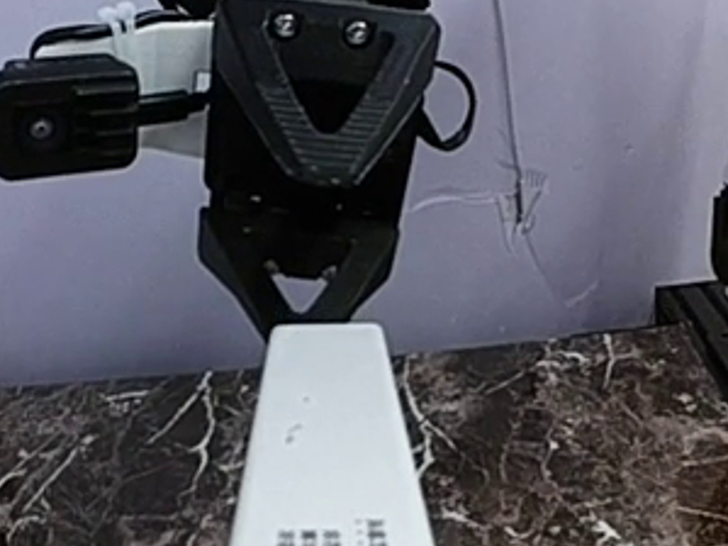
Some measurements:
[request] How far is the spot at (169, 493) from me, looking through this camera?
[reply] 55.0 cm
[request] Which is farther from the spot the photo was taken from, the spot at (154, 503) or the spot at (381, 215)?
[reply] the spot at (154, 503)
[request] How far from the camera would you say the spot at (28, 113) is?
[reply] 24.2 cm
